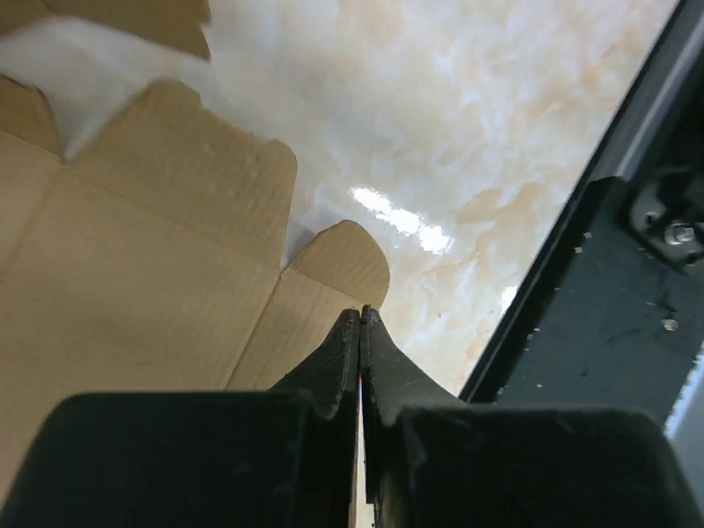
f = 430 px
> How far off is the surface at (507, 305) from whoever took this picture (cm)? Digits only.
22.5
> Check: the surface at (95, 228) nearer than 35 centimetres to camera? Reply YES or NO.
YES
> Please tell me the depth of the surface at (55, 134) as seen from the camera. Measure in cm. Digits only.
15.6
